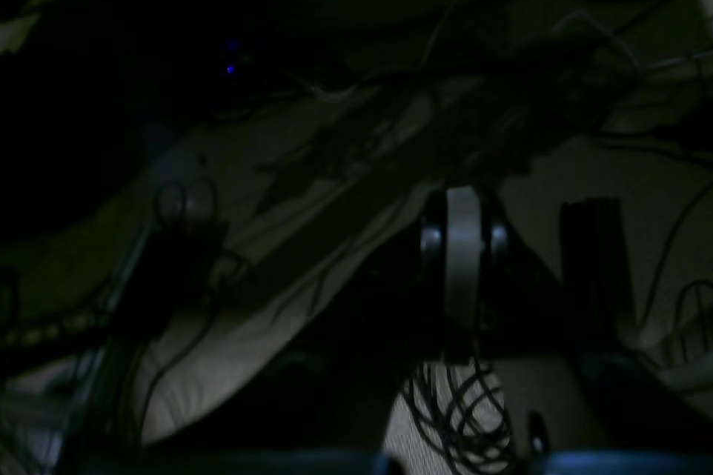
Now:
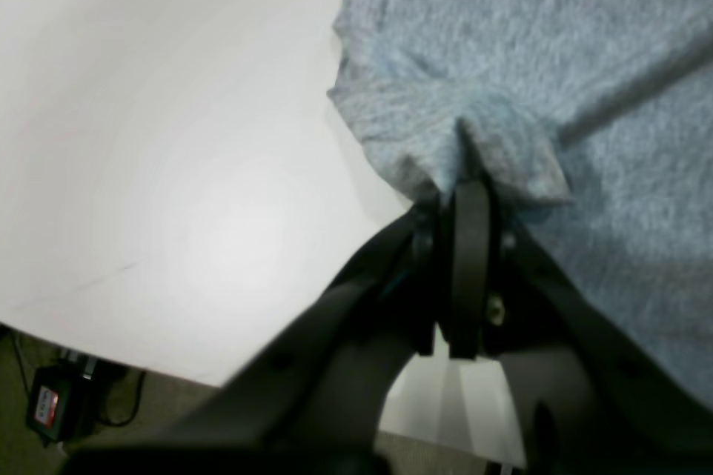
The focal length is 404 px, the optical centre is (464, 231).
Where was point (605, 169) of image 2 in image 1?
out of view
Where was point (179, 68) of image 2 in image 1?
out of view
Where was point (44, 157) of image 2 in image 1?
out of view
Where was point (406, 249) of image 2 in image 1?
on the gripper
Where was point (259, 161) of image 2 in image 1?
out of view
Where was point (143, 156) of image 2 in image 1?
out of view
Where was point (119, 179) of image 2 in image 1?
out of view
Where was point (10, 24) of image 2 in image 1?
out of view
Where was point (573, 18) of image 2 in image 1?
out of view
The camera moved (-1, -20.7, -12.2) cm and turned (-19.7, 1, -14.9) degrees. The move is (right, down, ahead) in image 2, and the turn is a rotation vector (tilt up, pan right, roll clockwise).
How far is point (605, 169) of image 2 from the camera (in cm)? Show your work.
In image 1: out of view, so can't triangulate
Estimated depth ≈ 13.1 cm
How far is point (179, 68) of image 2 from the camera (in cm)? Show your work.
In image 1: out of view, so can't triangulate
Estimated depth ≈ 16.0 cm
